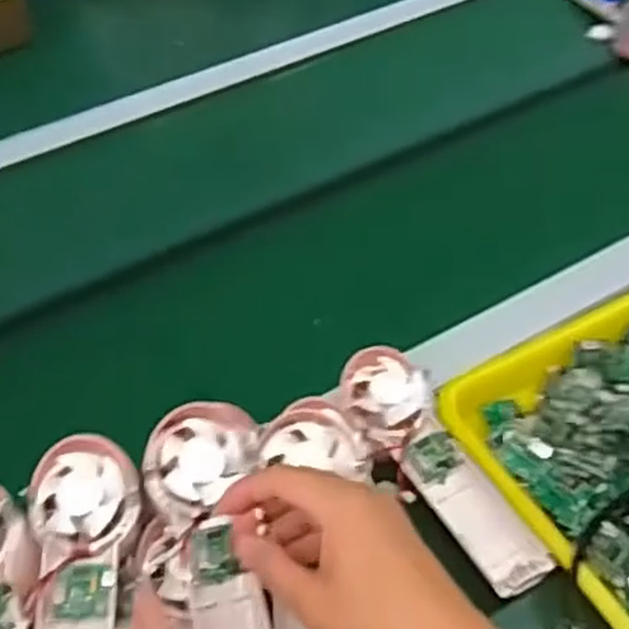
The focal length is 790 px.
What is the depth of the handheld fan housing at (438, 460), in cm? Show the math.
Edge pixels: (354, 354), (538, 584)
Actual span ≈ 19.6 cm
Apparent span = √((538 - 354)² + (584 - 354)²) = 295 px
Depth = focal length × actual span / apparent span = 790 × 19.6 / 295 = 52.5 cm
